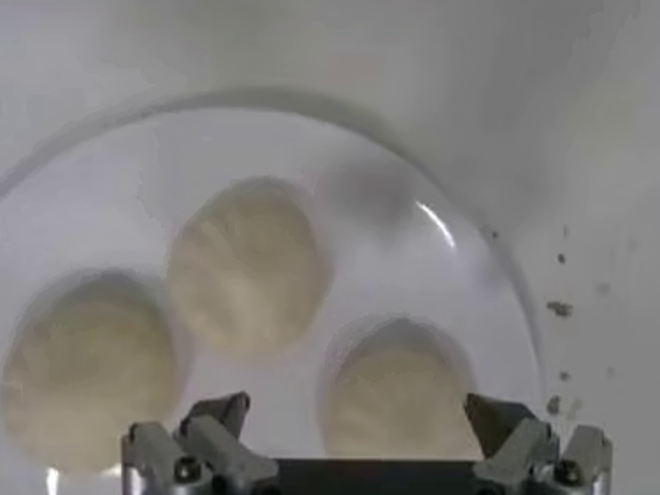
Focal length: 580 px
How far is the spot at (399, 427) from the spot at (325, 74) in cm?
about 20.1 centimetres
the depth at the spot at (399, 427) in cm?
about 30.6 centimetres
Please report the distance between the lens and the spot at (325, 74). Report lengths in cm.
about 33.2 centimetres
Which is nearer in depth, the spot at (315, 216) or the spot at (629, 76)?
the spot at (315, 216)
